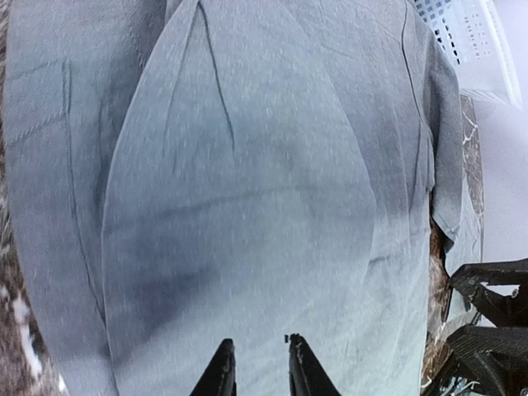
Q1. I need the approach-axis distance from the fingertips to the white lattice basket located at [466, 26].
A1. 19.8 cm

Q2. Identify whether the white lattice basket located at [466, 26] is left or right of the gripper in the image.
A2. Right

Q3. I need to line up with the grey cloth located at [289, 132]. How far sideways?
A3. Right 1.5 cm

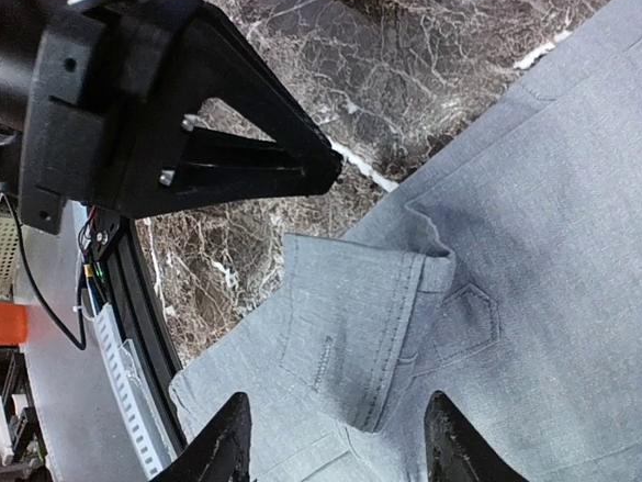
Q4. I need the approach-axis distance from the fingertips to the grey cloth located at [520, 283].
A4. 5.8 cm

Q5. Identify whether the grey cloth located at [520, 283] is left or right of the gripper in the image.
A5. Right

